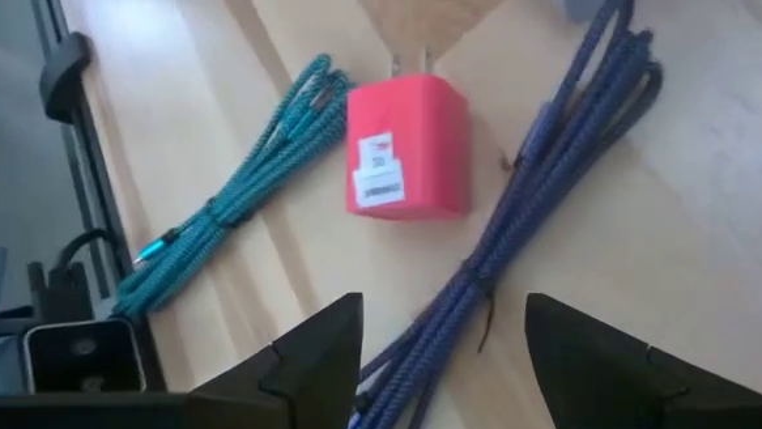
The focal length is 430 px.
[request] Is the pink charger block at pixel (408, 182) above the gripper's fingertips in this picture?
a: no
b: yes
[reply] b
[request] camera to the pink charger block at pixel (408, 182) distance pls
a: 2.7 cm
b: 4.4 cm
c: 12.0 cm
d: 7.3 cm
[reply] c
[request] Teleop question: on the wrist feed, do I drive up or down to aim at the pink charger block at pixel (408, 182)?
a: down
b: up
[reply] b
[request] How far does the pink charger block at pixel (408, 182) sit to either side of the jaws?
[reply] 1.0 cm left
